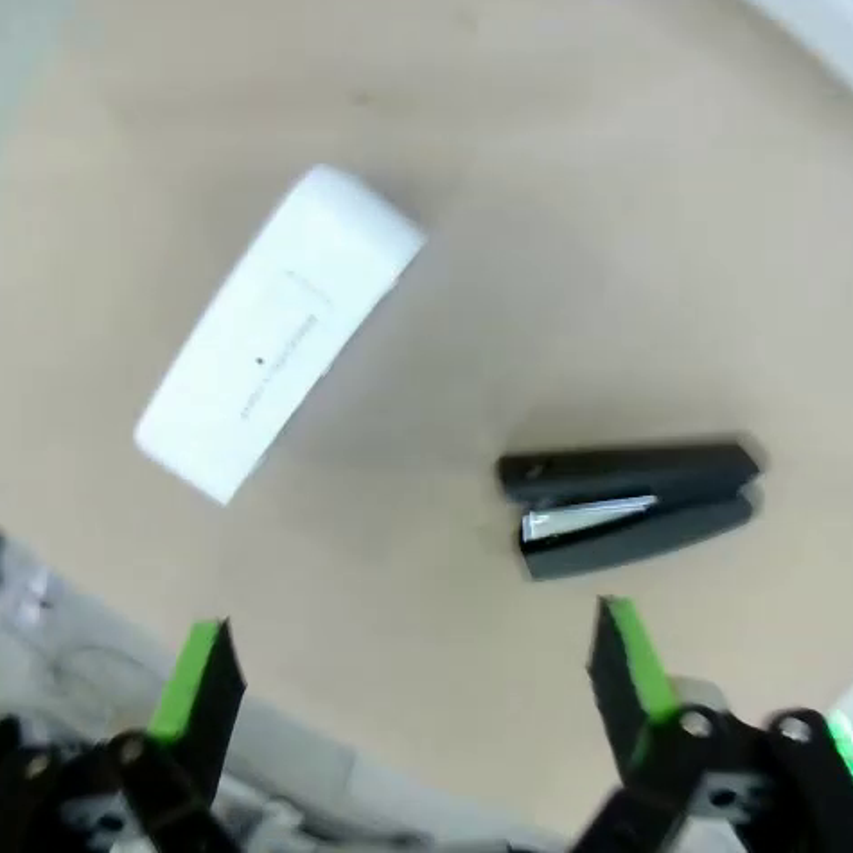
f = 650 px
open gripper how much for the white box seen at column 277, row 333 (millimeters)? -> Something like 49 mm.
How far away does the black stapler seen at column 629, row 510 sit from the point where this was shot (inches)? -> Approximately 10.9 in.
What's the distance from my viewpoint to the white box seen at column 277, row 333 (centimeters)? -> Close to 22.5 cm.
